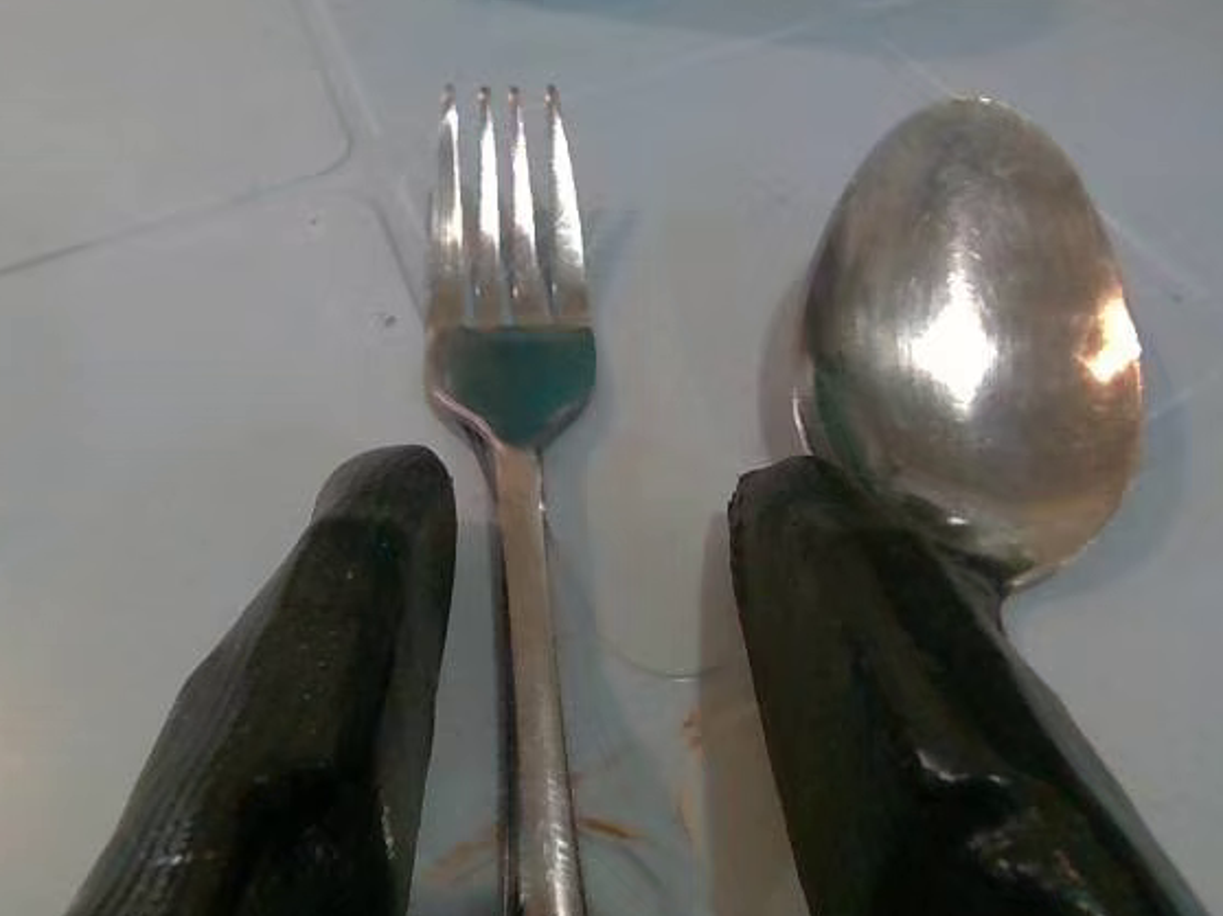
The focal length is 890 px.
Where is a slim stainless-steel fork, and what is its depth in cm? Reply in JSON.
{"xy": [507, 303], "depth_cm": 12.6}
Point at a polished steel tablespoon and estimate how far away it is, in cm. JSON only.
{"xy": [965, 325], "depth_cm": 10.3}
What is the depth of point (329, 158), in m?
0.14
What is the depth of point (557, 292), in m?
0.13
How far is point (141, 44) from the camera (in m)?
0.17
